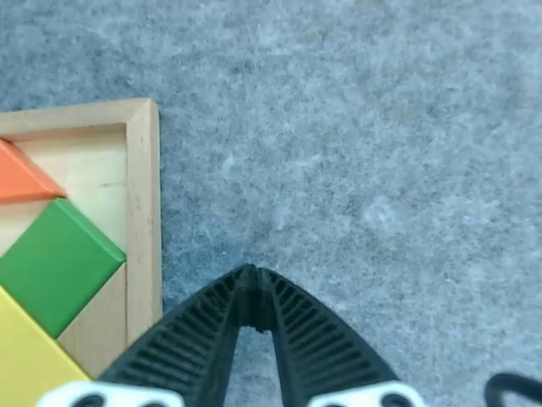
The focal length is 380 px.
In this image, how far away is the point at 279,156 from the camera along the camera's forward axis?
143mm

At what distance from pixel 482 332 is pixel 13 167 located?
0.17 m

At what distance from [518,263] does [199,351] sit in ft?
0.36

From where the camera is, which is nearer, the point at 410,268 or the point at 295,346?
the point at 295,346

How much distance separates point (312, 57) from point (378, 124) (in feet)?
0.12

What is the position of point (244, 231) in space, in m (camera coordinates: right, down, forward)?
(-0.013, 0.010, 0.140)

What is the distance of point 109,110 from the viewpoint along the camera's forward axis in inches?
5.62

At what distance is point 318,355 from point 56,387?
96 mm

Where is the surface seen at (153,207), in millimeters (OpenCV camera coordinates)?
(-45, 1, 137)

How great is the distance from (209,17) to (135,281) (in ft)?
0.35

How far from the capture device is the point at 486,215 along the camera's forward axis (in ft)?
0.44

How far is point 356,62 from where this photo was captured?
14.6 cm

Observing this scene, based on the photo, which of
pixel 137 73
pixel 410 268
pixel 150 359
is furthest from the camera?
pixel 137 73

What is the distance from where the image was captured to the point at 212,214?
0.465 feet

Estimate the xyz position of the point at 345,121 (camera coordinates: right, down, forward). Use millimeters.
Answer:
(24, -31, 143)

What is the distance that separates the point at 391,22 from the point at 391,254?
0.291 feet

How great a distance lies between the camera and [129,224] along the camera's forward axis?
13.5 cm

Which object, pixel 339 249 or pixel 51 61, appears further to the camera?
pixel 51 61

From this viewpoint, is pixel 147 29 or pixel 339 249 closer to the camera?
pixel 339 249

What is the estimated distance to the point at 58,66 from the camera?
0.516 feet

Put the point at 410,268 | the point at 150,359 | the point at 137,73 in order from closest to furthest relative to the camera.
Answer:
the point at 150,359 < the point at 410,268 < the point at 137,73

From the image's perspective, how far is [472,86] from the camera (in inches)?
5.53

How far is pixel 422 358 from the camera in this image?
129 mm
